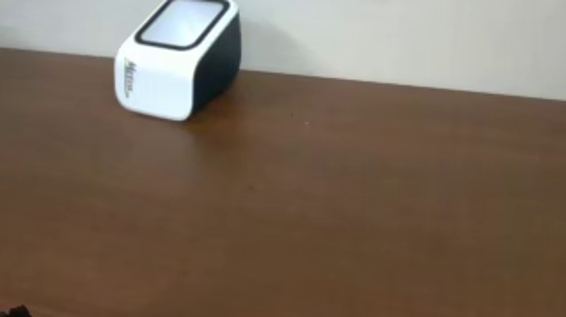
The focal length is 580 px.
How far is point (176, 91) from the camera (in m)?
0.535
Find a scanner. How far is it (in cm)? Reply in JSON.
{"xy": [180, 59], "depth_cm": 52.8}
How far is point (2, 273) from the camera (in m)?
0.362
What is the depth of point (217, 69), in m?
0.571
